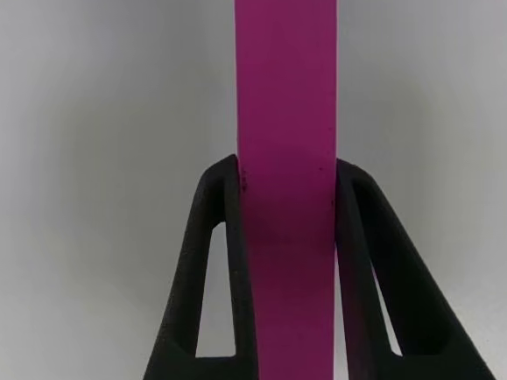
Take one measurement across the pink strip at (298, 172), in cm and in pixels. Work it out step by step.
Actual size ≈ 1.9 cm
Edges: (241, 172), (334, 172)
Size in the image = 334 - 241 = 93 px
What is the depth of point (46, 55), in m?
0.152
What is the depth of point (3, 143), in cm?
15.5
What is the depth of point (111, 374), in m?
0.165
